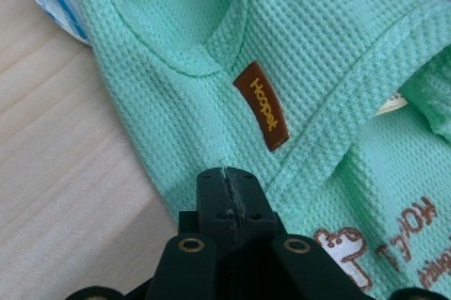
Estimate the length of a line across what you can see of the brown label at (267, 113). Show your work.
True size ≈ 2.8 cm
Edge pixels: (244, 70), (283, 141)
Apparent size = sqrt((283 - 244)^2 + (141 - 70)^2) = 81 px
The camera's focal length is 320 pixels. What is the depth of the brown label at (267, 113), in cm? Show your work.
Distance from the camera = focal length * true size / apparent size = 320 * 2.8 / 81 = 11.1 cm
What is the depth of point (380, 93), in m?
0.104
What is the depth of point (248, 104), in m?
0.104
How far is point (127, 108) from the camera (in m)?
0.100
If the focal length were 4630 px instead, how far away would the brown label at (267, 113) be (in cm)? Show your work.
Distance from the camera = focal length * true size / apparent size = 4630 * 2.8 / 81 = 160.0 cm
